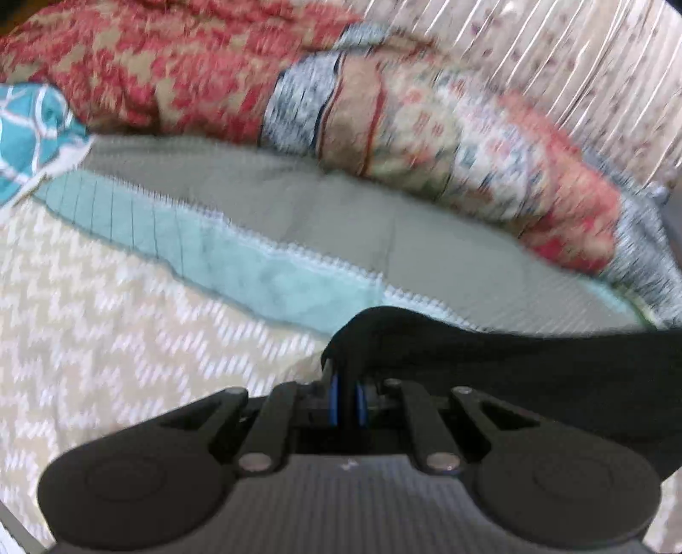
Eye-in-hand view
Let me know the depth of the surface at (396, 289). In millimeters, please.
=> 318 millimeters
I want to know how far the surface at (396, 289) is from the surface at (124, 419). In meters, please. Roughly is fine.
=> 0.27 meters
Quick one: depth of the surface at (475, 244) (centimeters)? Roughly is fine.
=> 41 centimeters
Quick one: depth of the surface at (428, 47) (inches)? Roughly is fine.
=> 20 inches
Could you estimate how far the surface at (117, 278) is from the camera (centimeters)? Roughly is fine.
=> 22 centimeters
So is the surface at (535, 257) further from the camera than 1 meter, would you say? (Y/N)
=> N
